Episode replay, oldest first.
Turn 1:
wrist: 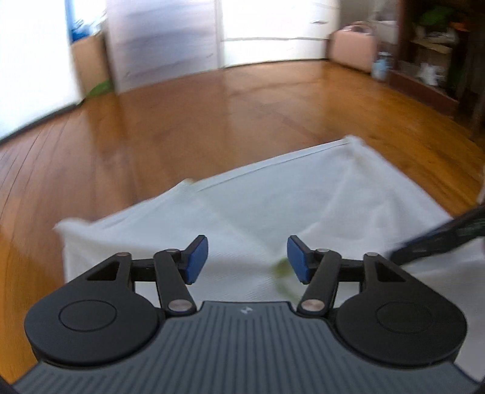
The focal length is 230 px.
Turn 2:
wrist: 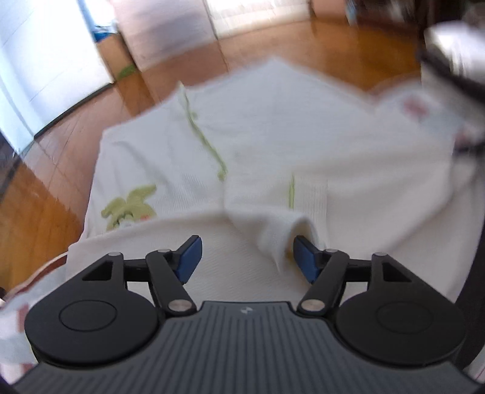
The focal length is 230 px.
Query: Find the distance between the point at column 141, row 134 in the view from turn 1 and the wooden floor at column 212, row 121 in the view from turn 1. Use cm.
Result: 14.6
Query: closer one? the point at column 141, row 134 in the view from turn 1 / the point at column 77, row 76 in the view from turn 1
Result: point at column 141, row 134 in the view from turn 1
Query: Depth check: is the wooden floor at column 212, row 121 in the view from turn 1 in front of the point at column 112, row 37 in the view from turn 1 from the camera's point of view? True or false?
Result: true
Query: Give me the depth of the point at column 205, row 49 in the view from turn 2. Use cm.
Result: 83.0
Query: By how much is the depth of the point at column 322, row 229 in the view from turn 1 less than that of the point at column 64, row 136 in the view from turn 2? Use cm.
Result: 46.4
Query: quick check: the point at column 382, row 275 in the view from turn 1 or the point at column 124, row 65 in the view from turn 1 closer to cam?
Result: point at column 382, row 275 in the view from turn 1
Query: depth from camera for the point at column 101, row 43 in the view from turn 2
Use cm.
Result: 84.1
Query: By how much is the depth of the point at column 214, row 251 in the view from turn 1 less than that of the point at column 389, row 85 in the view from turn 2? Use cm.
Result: 16.5
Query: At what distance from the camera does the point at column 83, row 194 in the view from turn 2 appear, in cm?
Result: 37.2
